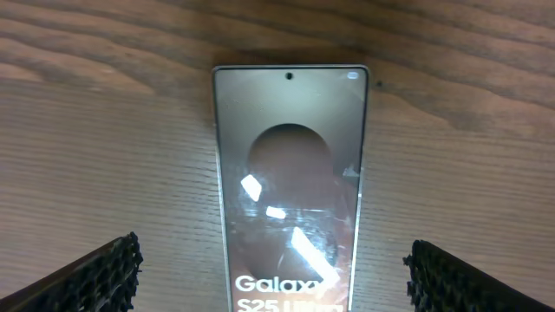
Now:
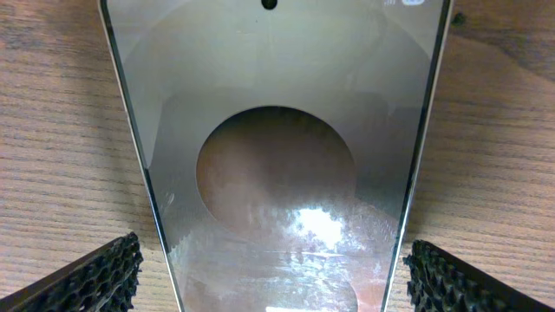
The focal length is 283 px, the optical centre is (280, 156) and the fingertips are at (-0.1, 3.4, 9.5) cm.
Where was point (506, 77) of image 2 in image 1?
[407, 111]
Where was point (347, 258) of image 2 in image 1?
[329, 213]
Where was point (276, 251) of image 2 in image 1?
[288, 208]
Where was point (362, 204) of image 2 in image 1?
[336, 178]
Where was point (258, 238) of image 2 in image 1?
[278, 200]
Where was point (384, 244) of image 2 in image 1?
[350, 202]
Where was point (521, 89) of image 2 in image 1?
[416, 117]
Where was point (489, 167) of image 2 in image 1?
[406, 160]
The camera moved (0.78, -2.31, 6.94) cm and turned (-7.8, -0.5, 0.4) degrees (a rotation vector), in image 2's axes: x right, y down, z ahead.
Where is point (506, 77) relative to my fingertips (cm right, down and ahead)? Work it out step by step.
Same point in image 1: (407, 111)
Lens distortion: small
With the camera's turn undone = (407, 111) rotated by (7.8, 0.5, -0.4) degrees = (414, 69)
Disparity in x = 414 − 506 = -92 px
Pixels from centre = 414 − 280 = 134 px
Depth = (focal length × move right − pixels from centre × move ahead) ÷ disparity = (283 × 0.78 − 134 × 6.94) ÷ (-92) = (220.74 − 929.96) ÷ (-92) = -709.22 ÷ (-92) = 7.7 cm
Right of the camera ≈ 6.3 cm
Down from the camera ≈ -2.2 cm
Offset = (right, down, depth) − fingertips = (6.3, -2.2, 7.7) − (-0.1, 3.4, 9.5) = (6.4, -5.6, -1.8) cm
Would the fingertips close on that exact spot? no
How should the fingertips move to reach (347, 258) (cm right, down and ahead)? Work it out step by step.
Same point in image 1: (329, 213)
Lens distortion: small
With the camera's turn undone = (329, 213) rotated by (7.8, 0.5, -0.4) degrees = (331, 173)
Disparity in y = 173 − 258 = -85 px
Pixels from centre = 173 − 156 = 17 px
Depth = (focal length × move down − pixels from centre × move ahead) ÷ disparity = (283 × (-2.31) − 17 × 6.94) ÷ (-85) = (-653.73 − 117.98) ÷ (-85) = -771.71 ÷ (-85) = 9.1 cm
Right of the camera = (x − centre x) × depth ÷ focal length = (347 − 280) × 9.1 ÷ 283 = 2.2 cm
Down from the camera = (y − centre y) × depth ÷ focal length = (258 − 156) × 9.1 ÷ 283 = 3.3 cm
Offset = (right, down, depth) − fingertips = (2.2, 3.3, 9.1) − (-0.1, 3.4, 9.5) = (2.3, -0.1, -0.4) cm
Would the fingertips close on that exact spot? maybe
